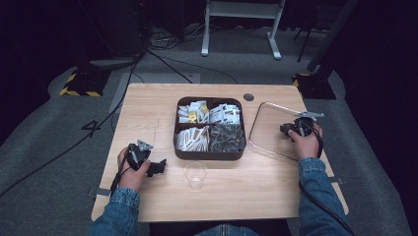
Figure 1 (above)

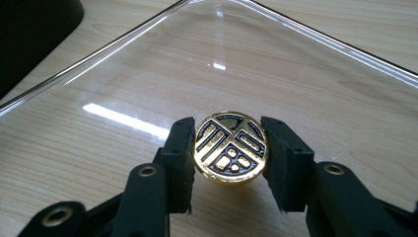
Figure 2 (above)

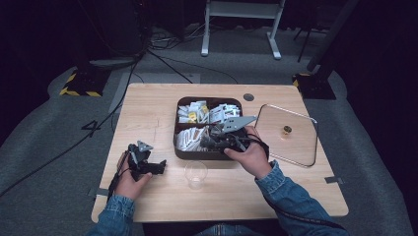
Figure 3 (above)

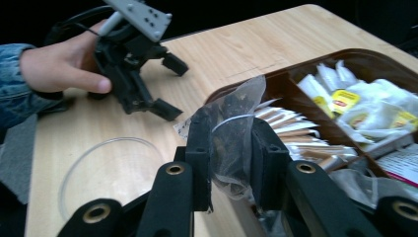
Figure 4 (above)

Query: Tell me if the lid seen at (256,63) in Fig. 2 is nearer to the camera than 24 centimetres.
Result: Yep
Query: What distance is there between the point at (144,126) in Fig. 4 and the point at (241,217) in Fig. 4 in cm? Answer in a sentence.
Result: Taking depth into account, the point at (144,126) in Fig. 4 and the point at (241,217) in Fig. 4 are 17.3 centimetres apart.
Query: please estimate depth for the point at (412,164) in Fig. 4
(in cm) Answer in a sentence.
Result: The estimated depth of the point at (412,164) in Fig. 4 from the camera is 20.9 centimetres.
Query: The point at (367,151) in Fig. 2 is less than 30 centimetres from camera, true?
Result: Yep
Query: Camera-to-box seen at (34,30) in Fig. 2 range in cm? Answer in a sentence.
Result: The camera sees the box seen at (34,30) in Fig. 2 at a depth of 16.6 centimetres.
